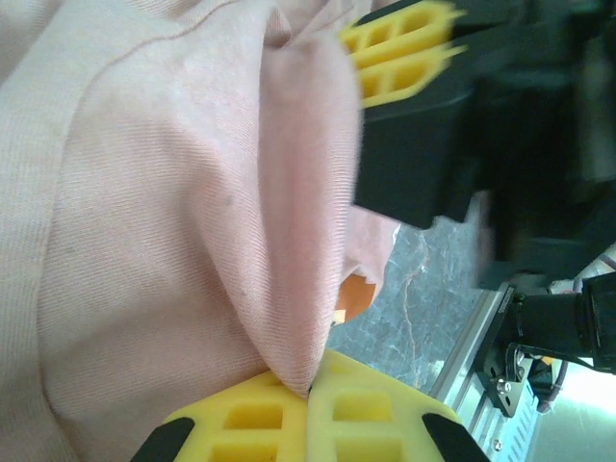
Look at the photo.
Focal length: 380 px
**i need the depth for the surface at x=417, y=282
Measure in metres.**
0.319

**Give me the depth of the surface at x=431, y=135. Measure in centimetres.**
9.7

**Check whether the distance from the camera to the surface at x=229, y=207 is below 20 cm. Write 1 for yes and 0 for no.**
1

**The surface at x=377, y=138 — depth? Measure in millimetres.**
103

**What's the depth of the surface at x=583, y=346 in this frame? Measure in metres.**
0.338

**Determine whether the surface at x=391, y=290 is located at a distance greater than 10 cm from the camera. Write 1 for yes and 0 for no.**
1

